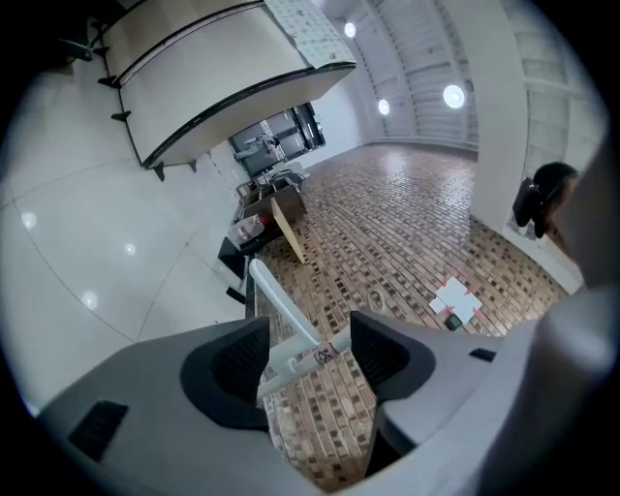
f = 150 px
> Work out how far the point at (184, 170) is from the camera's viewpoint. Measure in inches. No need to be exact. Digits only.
46
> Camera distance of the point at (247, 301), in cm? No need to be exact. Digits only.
131
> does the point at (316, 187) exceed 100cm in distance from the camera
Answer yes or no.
yes
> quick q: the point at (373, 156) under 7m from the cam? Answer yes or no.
yes
